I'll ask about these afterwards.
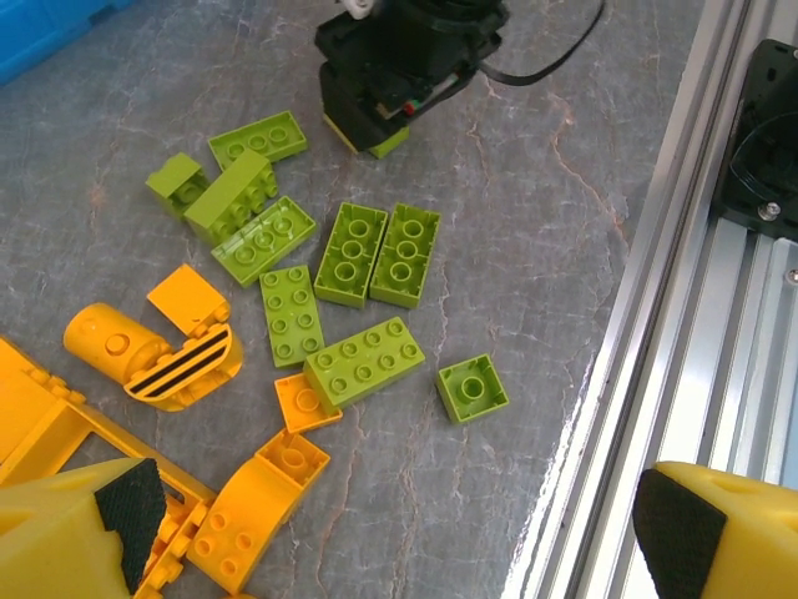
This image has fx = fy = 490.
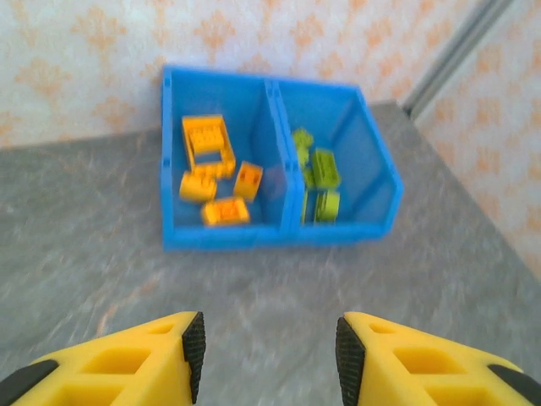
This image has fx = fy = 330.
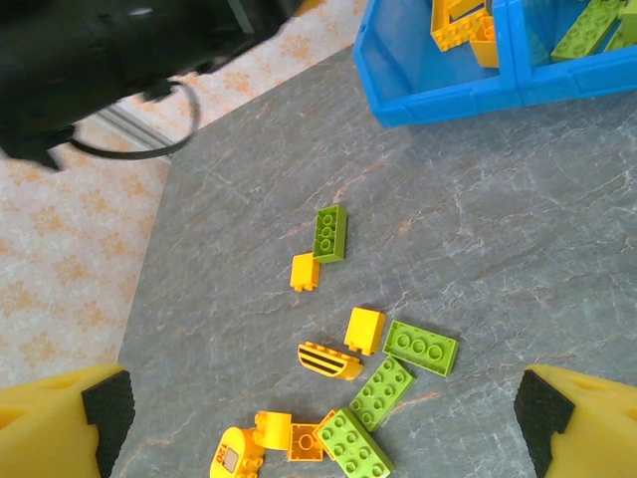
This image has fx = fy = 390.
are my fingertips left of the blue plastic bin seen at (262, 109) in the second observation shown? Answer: Nope
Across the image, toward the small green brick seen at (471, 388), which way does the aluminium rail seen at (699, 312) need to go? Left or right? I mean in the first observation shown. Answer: left
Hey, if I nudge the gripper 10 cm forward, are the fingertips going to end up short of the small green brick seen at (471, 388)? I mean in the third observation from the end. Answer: Yep
